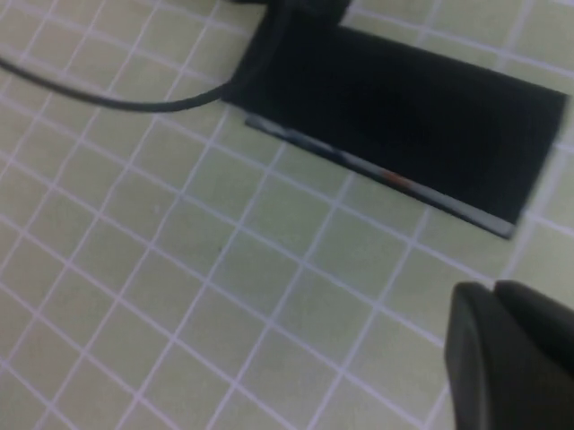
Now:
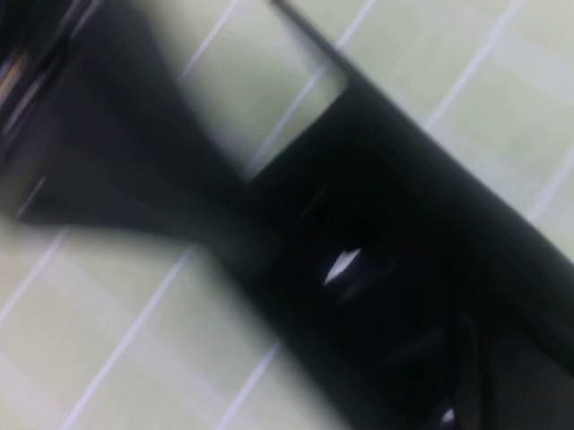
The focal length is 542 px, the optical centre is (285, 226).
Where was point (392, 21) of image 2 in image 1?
out of view
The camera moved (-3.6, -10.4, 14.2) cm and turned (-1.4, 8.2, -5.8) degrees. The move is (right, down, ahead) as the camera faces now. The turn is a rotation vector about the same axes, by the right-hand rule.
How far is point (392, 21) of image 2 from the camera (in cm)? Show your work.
Match in image 1: out of view, so can't triangulate
Estimated depth ~ 21.4 cm
